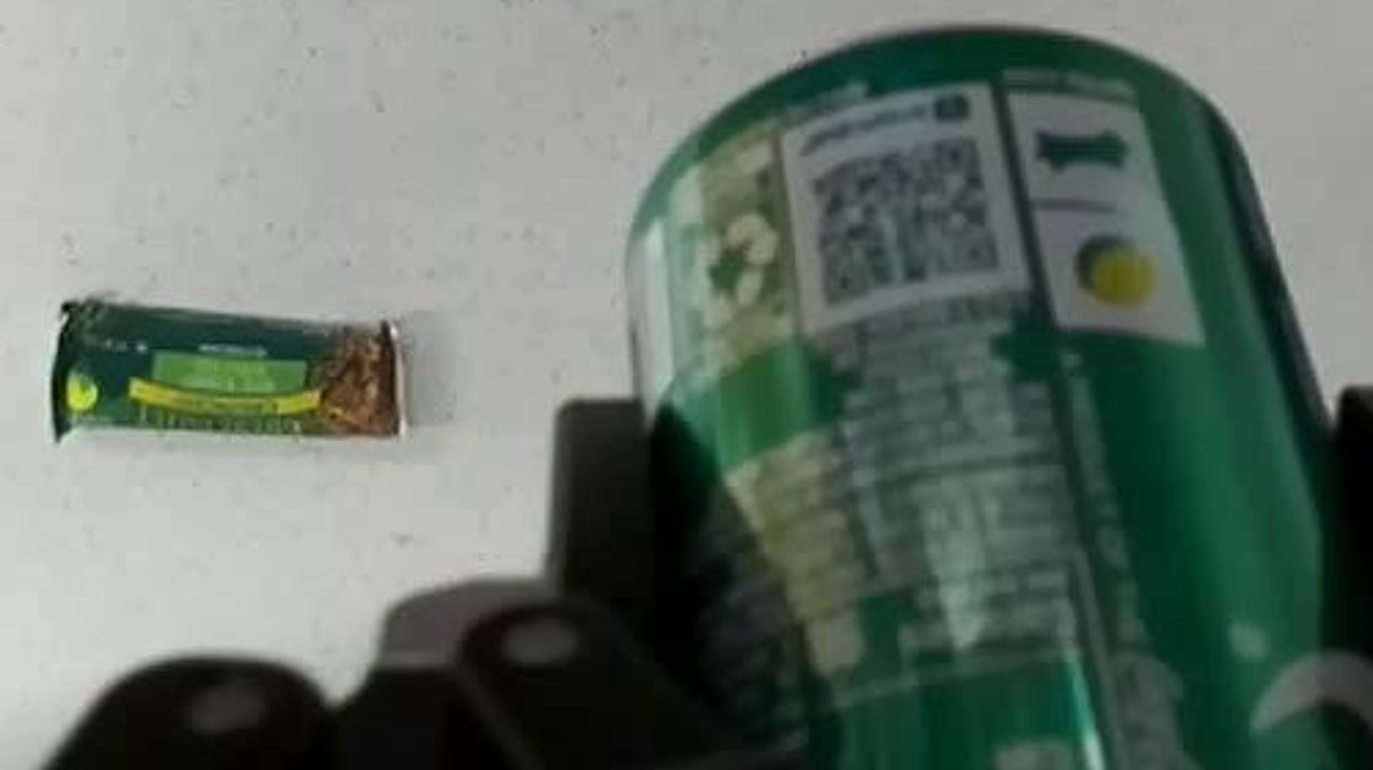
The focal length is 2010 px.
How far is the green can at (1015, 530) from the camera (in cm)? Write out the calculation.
Real size ≈ 5.0 cm
Endpoints: (696, 629), (1327, 434)
Size in the image = √((1327 − 696)² + (629 − 434)²) = 660 px
Depth = focal length × real size ÷ size in the image = 2010 × 5.0 ÷ 660 = 15.2 cm
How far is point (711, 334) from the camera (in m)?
0.160
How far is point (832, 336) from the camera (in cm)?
15.1
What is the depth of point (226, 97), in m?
0.675
